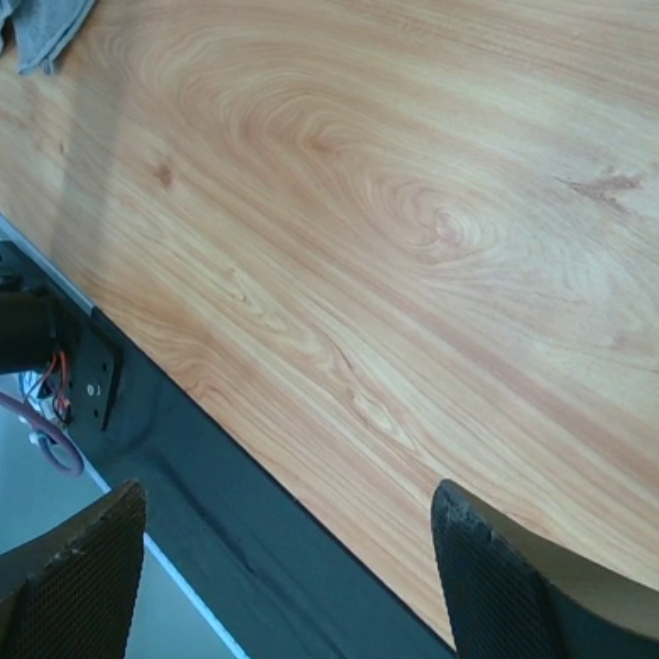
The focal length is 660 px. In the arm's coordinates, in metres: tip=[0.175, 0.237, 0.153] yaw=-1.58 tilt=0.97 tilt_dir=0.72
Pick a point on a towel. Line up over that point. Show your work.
Towel: pixel (49, 32)
Going straight down, the gripper lands at: (556, 402)
Offset right in the picture ≈ -0.354 m
Offset up in the picture ≈ 0.208 m
Picture right, in the arm's axes = (cos(yaw), sin(yaw)) = (cos(-1.58), sin(-1.58)) = (-0.009, -1.000)
Picture up, in the arm's axes = (-sin(yaw), cos(yaw)) = (1.000, -0.009)
Move = offset right * picture right + offset up * picture up = -0.354 * (-0.009, -1.000) + 0.208 * (1.000, -0.009) = (0.211, 0.352) m
New position = tip + move = (0.175, 0.237) + (0.211, 0.352) = (0.386, 0.589) m
Length of the move = sqrt(0.211^2 + 0.352^2) = 0.410 m
Lined up before moving (within 0.02 m)? 0.410 >= 0.02, so no
